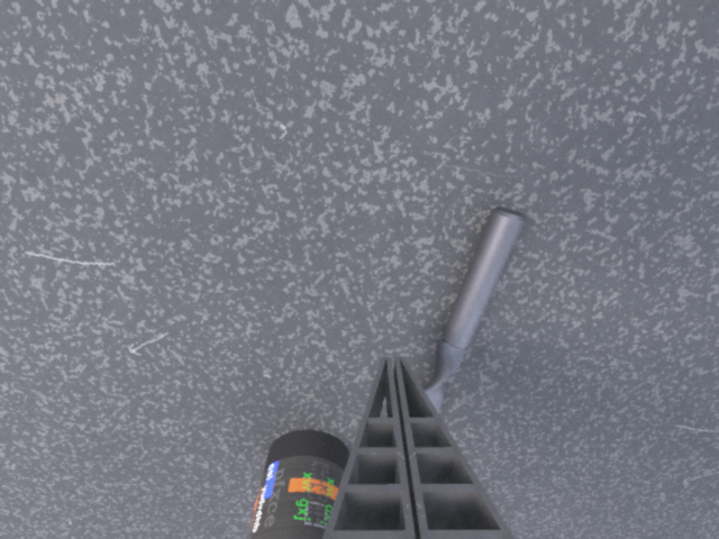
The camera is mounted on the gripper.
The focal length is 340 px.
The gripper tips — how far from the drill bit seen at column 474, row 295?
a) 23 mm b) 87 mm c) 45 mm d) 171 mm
c)
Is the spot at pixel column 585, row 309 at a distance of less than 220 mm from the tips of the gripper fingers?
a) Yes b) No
a)
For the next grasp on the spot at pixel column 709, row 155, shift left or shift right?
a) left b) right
b)
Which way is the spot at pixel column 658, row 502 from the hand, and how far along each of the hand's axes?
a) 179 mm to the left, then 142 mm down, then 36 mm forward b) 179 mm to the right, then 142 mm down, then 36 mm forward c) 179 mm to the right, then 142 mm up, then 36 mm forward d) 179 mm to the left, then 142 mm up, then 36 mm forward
b)
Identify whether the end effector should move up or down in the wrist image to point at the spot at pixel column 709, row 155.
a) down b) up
b)
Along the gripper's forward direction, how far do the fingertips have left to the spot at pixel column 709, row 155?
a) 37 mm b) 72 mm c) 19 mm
a)
